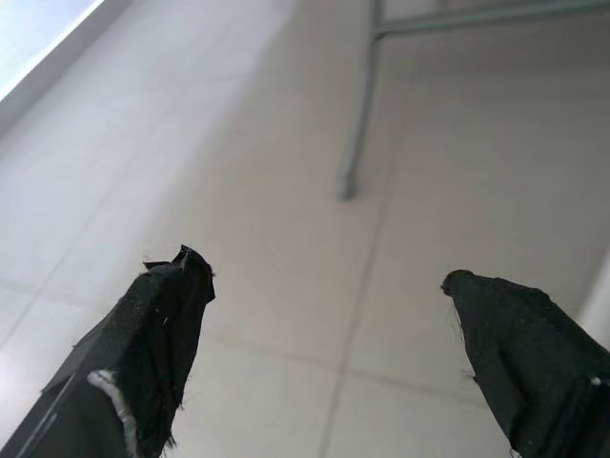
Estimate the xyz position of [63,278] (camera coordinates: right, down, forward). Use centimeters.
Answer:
(-44.7, 9.1, 70.4)

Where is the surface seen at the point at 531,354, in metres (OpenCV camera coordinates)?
(0.040, 0.023, 0.069)

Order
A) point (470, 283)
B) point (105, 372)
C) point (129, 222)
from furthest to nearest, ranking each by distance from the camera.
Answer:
point (129, 222) > point (470, 283) > point (105, 372)

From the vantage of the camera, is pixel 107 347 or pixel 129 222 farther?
pixel 129 222

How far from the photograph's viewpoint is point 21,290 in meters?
0.723

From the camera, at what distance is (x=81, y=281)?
687 millimetres

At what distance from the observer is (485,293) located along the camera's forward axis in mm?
85

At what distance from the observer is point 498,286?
0.272ft

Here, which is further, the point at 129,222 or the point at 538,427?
the point at 129,222

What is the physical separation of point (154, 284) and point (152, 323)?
0.010 m

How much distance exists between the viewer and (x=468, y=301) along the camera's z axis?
9.4 cm

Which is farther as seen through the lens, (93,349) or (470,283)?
(470,283)

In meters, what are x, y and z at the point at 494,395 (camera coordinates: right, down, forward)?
(0.039, 0.035, 0.080)

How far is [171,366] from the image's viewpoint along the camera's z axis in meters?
0.073

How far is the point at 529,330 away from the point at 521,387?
0.011 metres

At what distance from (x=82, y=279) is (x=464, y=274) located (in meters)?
0.742

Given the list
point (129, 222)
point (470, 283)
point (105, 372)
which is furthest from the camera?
point (129, 222)

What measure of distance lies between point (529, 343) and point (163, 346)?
2.60 inches

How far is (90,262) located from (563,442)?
30.53 inches

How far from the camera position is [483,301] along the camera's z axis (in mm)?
86

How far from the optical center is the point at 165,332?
70 mm

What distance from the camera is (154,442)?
6.8 centimetres
